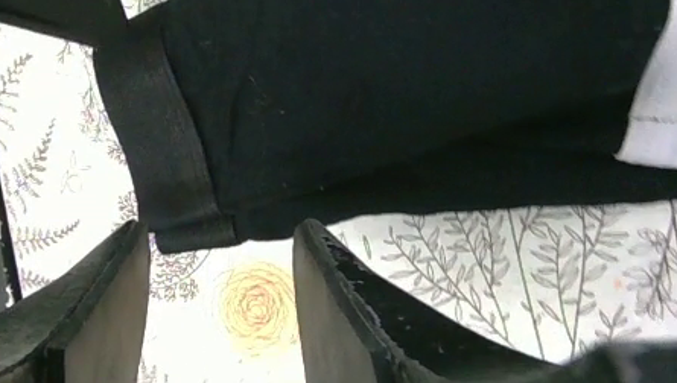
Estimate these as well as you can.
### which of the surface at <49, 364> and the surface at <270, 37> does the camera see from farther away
The surface at <270, 37>.

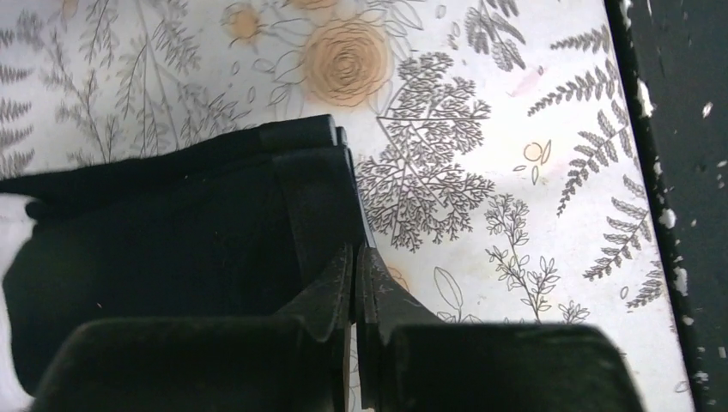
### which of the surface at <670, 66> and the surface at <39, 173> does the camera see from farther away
The surface at <39, 173>.

